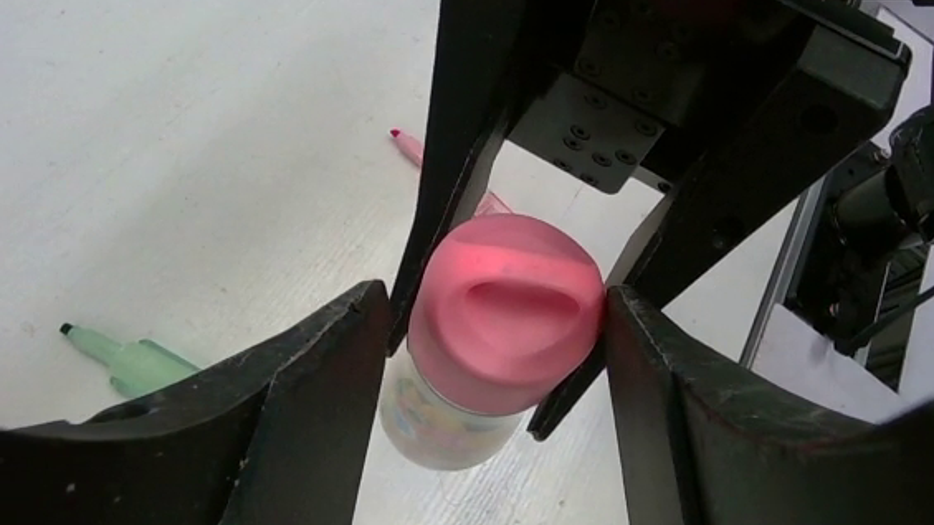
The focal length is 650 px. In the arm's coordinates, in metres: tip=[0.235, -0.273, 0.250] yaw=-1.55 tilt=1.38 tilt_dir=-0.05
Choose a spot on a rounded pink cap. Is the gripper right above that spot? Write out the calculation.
Rounded pink cap: at (505, 322)
Going straight down, the gripper lands at: (493, 298)
Error right in the image ≈ -0.001 m
Error up in the image ≈ -0.009 m
Image right, in the arm's axes = (cos(yaw), sin(yaw)) = (cos(-1.55), sin(-1.55)) = (0.021, -1.000)
Image up, in the arm's axes = (-sin(yaw), cos(yaw)) = (1.000, 0.021)
Move = error right × image right + error up × image up = -0.001 × (0.021, -1.000) + (-0.009) × (1.000, 0.021) = (-0.009, 0.001) m
Target = tip + move = (0.235, -0.273) + (-0.009, 0.001) = (0.226, -0.272) m
Length of the move = √((-0.009)² + 0.001²) = 0.009 m
Lined up (within 0.02 m)? 0.009 < 0.02, so yes
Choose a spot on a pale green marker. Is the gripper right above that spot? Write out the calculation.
Pale green marker: at (141, 367)
Going straight down, the gripper lands at: (493, 298)
Error right in the image ≈ -0.113 m
Error up in the image ≈ 0.030 m (measured parallel to the ground, though from here the point appears below the landing spot)
Image right, in the arm's axes = (cos(yaw), sin(yaw)) = (cos(-1.55), sin(-1.55)) = (0.021, -1.000)
Image up, in the arm's axes = (-sin(yaw), cos(yaw)) = (1.000, 0.021)
Move = error right × image right + error up × image up = -0.113 × (0.021, -1.000) + 0.030 × (1.000, 0.021) = (0.028, 0.114) m
Target = tip + move = (0.235, -0.273) + (0.028, 0.114) = (0.263, -0.159) m
Length of the move = √(0.028² + 0.114²) = 0.117 m
Lined up (within 0.02 m)? 0.117 ≥ 0.02, so no
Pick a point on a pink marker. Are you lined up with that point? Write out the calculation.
Pink marker: at (409, 146)
Going straight down, the gripper lands at: (493, 298)
Error right in the image ≈ 0.006 m (measured parallel to the ground, though from here the point appears left of the landing spot)
Error up in the image ≈ 0.187 m
Image right, in the arm's axes = (cos(yaw), sin(yaw)) = (cos(-1.55), sin(-1.55)) = (0.021, -1.000)
Image up, in the arm's axes = (-sin(yaw), cos(yaw)) = (1.000, 0.021)
Move = error right × image right + error up × image up = 0.006 × (0.021, -1.000) + 0.187 × (1.000, 0.021) = (0.187, -0.002) m
Target = tip + move = (0.235, -0.273) + (0.187, -0.002) = (0.422, -0.275) m
Length of the move = √(0.187² + (-0.002)²) = 0.187 m
Lined up (within 0.02 m)? 0.187 ≥ 0.02, so no
